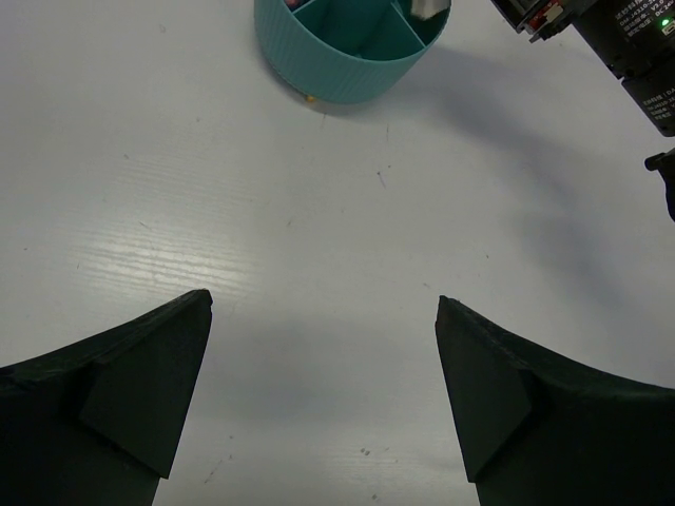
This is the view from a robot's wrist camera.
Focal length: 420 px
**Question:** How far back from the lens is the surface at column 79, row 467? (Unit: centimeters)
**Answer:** Roughly 7.7 centimeters

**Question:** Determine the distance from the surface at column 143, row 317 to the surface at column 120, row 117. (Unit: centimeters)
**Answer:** Roughly 27.6 centimeters

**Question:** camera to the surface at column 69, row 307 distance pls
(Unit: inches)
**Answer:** Roughly 12.0 inches

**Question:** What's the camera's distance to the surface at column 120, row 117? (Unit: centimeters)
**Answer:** Roughly 32.8 centimeters

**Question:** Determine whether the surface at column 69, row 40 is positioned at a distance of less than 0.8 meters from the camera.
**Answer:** Yes

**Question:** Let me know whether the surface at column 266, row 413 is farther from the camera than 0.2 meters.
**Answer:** Yes

